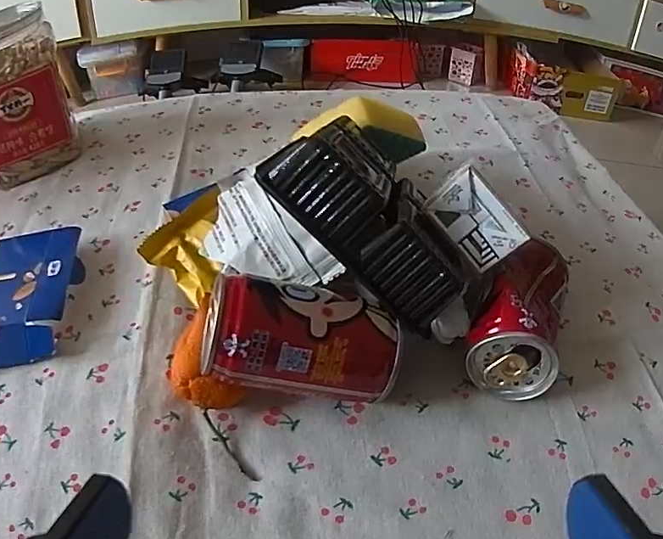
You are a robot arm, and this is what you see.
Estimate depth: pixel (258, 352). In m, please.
I'd estimate 0.217 metres.

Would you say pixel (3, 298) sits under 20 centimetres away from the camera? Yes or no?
no

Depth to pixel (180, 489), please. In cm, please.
Close to 22.0 centimetres.

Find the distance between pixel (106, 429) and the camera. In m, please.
Depth: 0.239 metres.

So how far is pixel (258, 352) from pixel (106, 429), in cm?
Looks like 9.8 centimetres.

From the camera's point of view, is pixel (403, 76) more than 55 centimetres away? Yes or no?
yes

